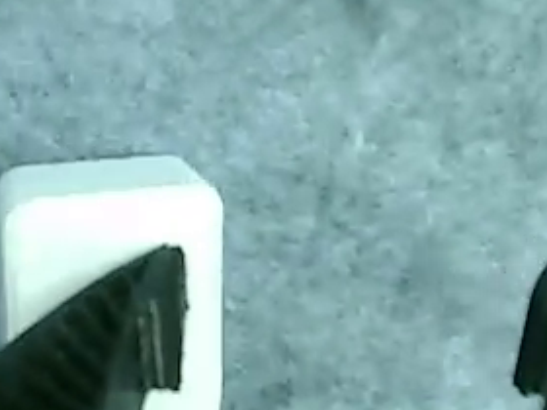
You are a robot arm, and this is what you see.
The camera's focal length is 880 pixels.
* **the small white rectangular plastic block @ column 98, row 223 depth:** 4.1in
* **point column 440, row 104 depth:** 4.1in
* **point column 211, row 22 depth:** 3.9in
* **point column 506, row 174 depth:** 4.3in
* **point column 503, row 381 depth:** 4.8in
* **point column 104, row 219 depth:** 4.1in
